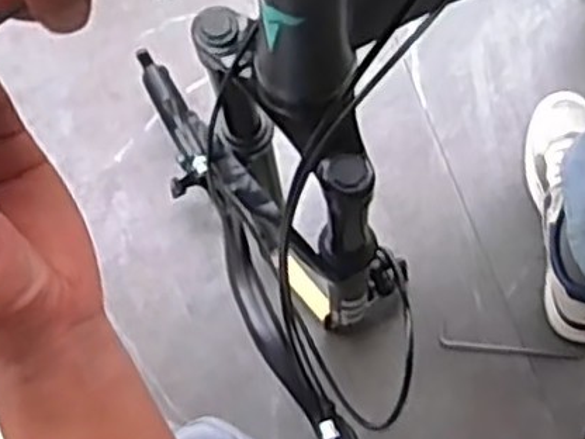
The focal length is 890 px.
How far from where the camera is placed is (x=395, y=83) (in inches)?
40.68

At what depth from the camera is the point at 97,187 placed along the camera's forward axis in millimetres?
1046

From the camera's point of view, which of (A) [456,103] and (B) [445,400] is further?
(A) [456,103]

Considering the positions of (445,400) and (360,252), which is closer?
(360,252)

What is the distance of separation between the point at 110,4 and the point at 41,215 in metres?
0.756

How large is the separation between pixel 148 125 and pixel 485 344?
0.450m

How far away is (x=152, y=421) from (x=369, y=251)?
0.312 meters

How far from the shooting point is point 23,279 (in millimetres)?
349

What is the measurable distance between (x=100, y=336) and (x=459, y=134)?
706 millimetres

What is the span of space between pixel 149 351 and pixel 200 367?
58mm

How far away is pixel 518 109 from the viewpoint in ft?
3.368

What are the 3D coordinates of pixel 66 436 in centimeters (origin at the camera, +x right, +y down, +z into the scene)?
(-9.2, 8.9, 37.0)

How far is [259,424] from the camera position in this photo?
3.126 ft

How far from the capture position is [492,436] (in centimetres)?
92.1

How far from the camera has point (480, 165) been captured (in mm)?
1011

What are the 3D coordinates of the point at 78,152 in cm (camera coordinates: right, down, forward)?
(-24.2, -7.4, 105.6)

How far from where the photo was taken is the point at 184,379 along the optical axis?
978 mm

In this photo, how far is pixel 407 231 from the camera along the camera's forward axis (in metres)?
0.984

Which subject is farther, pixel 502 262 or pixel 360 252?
pixel 502 262

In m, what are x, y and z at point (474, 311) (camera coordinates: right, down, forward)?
(0.199, 0.101, 0.961)

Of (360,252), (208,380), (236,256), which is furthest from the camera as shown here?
(208,380)

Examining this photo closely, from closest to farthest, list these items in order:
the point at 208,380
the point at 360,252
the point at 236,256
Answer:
1. the point at 360,252
2. the point at 236,256
3. the point at 208,380

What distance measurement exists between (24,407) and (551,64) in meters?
0.834
